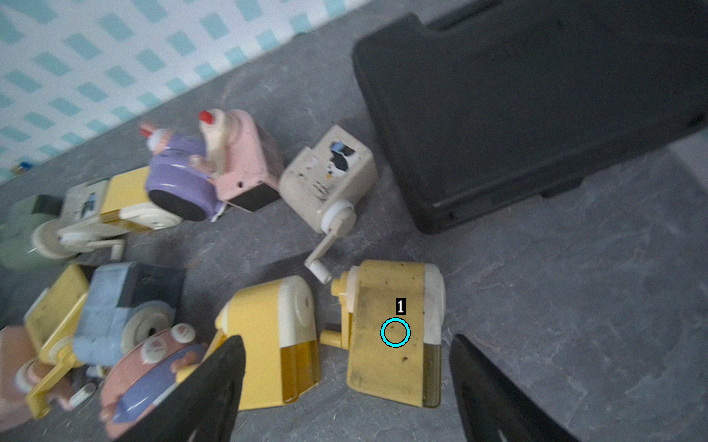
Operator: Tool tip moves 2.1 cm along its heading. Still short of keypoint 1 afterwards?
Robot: Yes.
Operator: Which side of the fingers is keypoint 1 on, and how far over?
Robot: Looks like 2.9 cm right.
